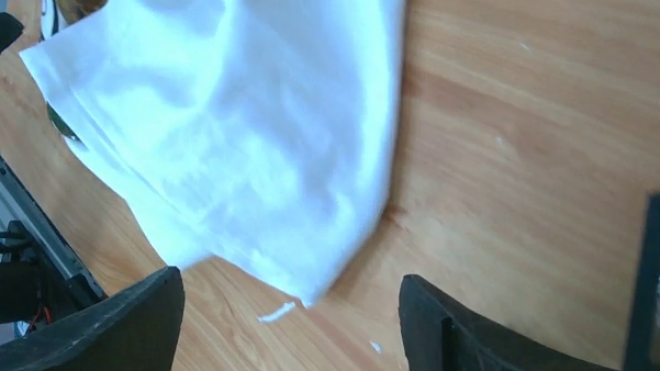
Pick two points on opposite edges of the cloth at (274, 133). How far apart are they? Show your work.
Physical size ≈ 17.1 cm
Edge pixels: (76, 133), (394, 133)
Size in pixels = 394 − 76 = 318 px
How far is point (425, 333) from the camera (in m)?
0.110
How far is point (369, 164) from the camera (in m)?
0.231
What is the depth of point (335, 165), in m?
0.235
